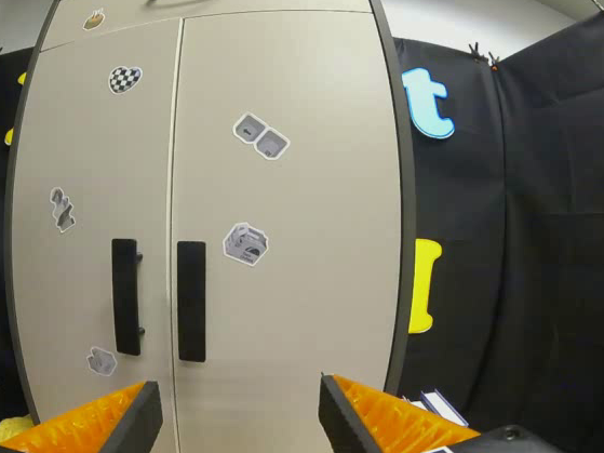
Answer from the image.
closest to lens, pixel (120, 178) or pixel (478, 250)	pixel (120, 178)
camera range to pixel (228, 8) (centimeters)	38.5
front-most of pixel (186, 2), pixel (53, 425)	pixel (53, 425)
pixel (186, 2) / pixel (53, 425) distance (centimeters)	55.0
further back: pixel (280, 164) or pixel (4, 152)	pixel (4, 152)
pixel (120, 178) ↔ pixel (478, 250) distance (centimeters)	105.0
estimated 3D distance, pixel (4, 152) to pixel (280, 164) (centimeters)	94.3
